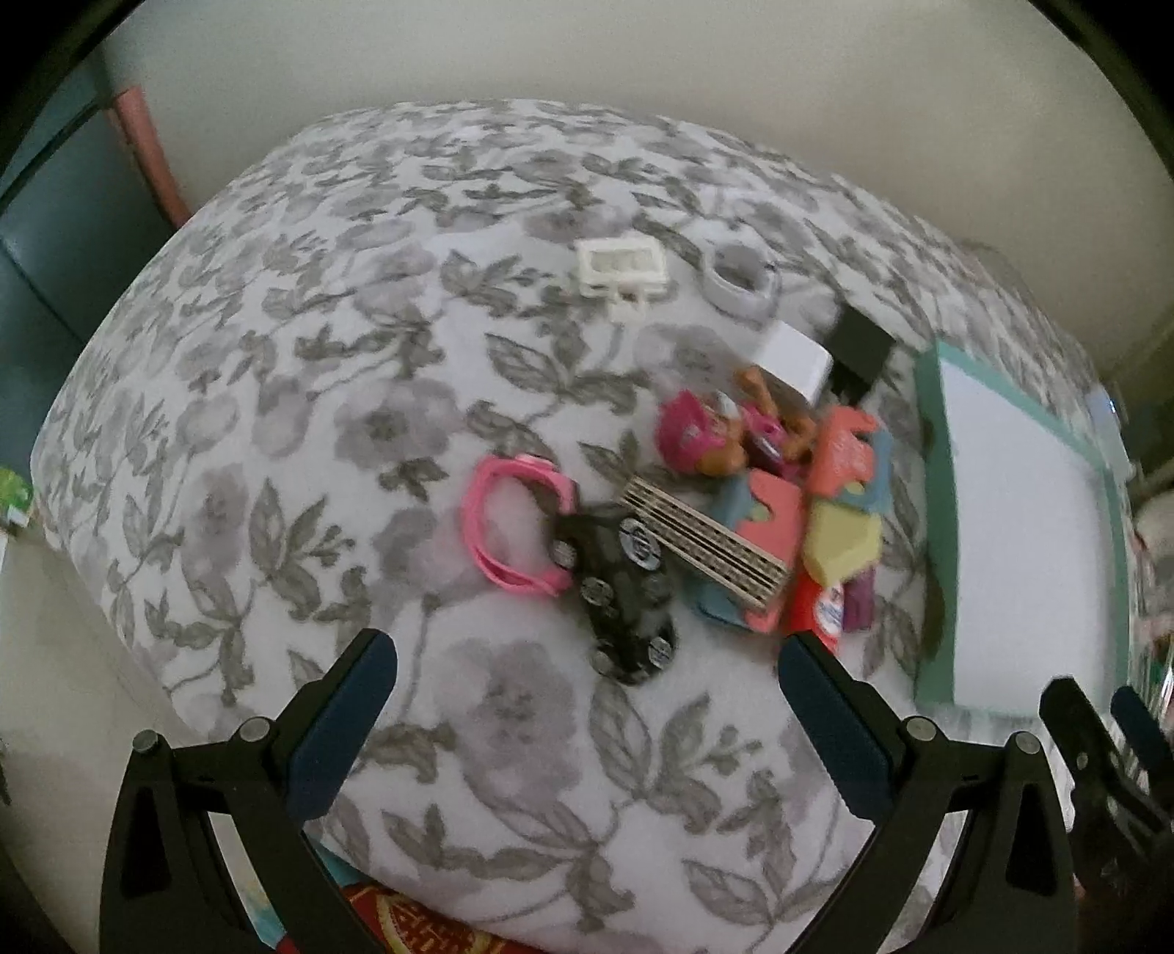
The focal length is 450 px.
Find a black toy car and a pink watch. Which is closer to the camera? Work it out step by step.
Black toy car: at (605, 544), depth ≈ 16.3 cm
Pink watch: at (527, 468), depth ≈ 19.8 cm
Depths: 16.3 < 19.8
Closer to the camera: black toy car
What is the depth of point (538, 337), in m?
0.243
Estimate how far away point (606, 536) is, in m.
0.163
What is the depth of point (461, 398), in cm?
22.7
